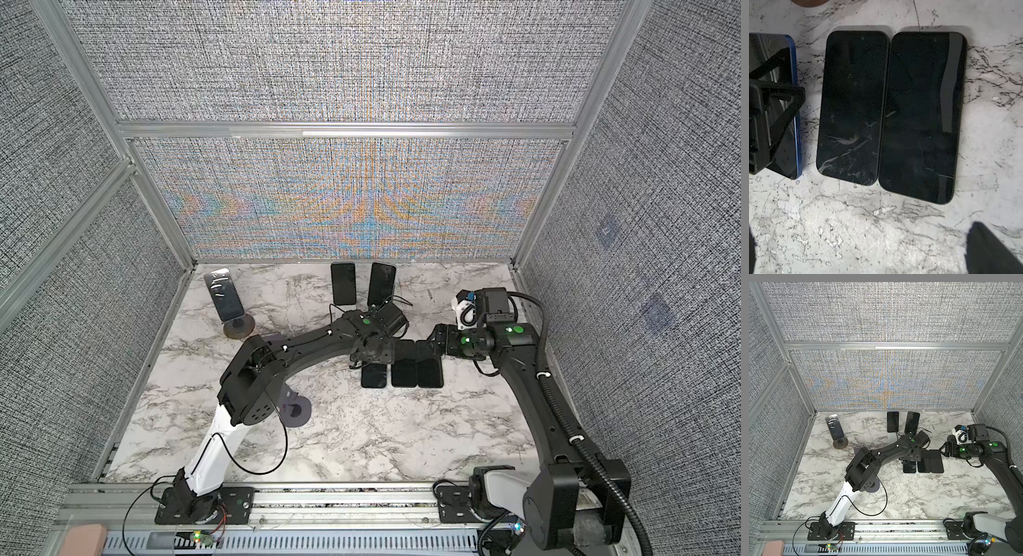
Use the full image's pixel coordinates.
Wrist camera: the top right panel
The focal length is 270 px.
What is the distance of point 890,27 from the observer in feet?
0.856

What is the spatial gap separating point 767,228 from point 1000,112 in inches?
11.07

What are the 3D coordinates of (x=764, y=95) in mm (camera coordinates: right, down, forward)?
(-91, -29, 185)

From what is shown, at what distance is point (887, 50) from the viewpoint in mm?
254

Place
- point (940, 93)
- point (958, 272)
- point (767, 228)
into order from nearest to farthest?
point (940, 93), point (958, 272), point (767, 228)

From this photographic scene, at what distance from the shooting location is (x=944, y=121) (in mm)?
248

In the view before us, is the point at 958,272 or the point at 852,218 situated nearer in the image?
the point at 958,272

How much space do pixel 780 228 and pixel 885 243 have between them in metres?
0.126

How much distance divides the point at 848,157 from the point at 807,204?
0.076 metres

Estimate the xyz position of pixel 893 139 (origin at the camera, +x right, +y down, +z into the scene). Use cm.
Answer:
(0.5, 0.0, 26.3)

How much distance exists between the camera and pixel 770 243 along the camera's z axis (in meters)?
0.323

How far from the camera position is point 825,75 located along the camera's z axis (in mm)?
276

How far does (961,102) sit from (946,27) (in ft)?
0.225

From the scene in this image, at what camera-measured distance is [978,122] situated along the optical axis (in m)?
0.249

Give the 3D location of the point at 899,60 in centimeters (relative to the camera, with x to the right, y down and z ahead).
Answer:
(1.2, -7.1, 25.3)

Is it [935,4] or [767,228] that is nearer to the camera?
[935,4]

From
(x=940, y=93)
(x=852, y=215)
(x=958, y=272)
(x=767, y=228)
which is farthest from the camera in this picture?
(x=767, y=228)

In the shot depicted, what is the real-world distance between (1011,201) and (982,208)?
2.4cm

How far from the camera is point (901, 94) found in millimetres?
256

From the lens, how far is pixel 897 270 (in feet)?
0.927

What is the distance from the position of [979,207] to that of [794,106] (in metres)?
0.186

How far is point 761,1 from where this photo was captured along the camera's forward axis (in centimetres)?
29.9

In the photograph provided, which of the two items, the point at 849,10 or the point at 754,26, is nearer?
the point at 849,10
